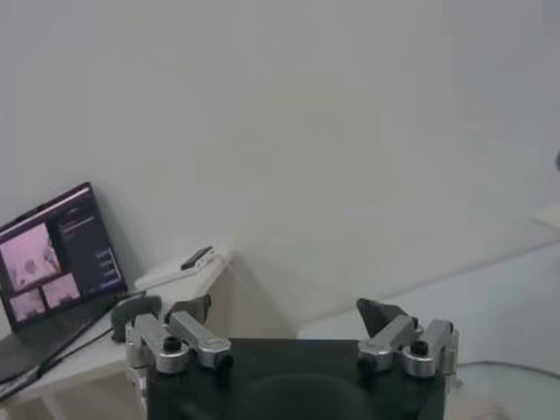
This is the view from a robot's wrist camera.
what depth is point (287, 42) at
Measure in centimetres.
About 65.7 centimeters
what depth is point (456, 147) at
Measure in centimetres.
About 64.5 centimeters
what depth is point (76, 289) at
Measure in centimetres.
About 82.6 centimeters
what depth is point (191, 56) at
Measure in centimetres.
About 69.6 centimeters
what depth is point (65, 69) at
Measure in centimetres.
About 75.0 centimeters
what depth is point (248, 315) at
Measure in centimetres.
About 80.5 centimeters
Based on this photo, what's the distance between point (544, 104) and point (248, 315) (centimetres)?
About 66.2 centimeters
